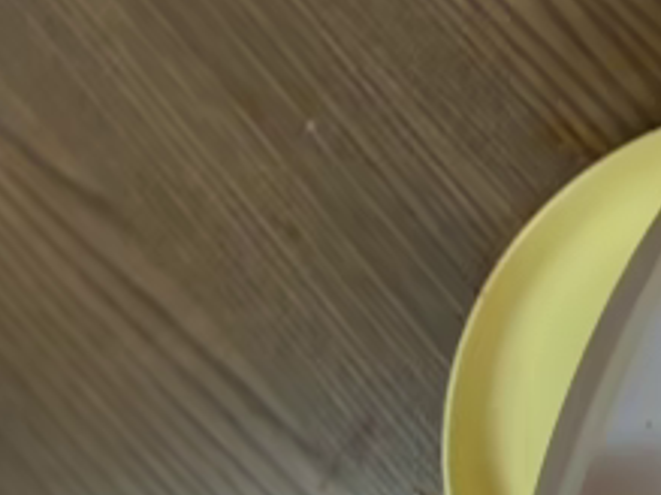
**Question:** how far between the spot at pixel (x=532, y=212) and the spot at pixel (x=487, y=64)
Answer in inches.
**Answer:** The distance is about 1.8 inches.

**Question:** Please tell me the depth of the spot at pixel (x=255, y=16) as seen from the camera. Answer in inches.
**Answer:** Its depth is about 12.7 inches.

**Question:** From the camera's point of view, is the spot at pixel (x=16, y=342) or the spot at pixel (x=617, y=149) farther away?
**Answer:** It's the spot at pixel (x=16, y=342).

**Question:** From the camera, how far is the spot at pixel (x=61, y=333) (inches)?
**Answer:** Somewhere near 13.5 inches.

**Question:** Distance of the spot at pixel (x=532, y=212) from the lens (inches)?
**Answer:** Approximately 11.2 inches.

